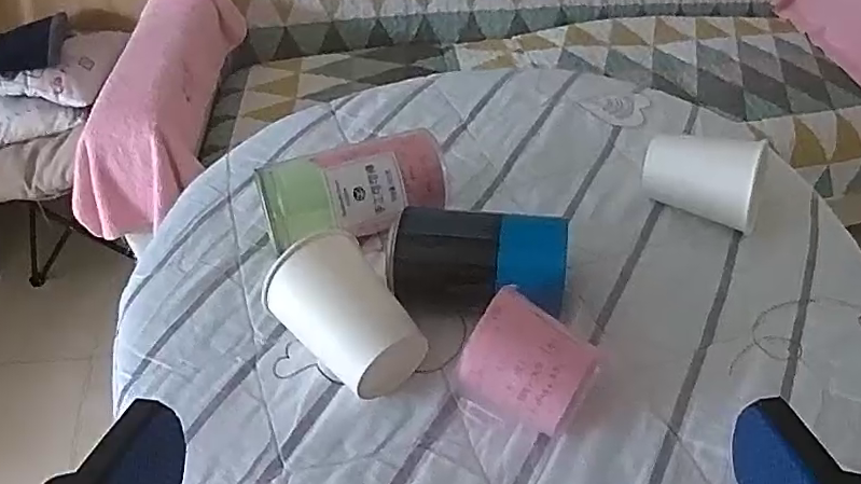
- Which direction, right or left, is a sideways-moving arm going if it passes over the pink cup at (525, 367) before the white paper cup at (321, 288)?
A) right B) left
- B)
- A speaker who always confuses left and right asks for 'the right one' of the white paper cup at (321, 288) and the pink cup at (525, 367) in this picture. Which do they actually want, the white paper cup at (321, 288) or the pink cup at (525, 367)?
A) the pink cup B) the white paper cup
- B)
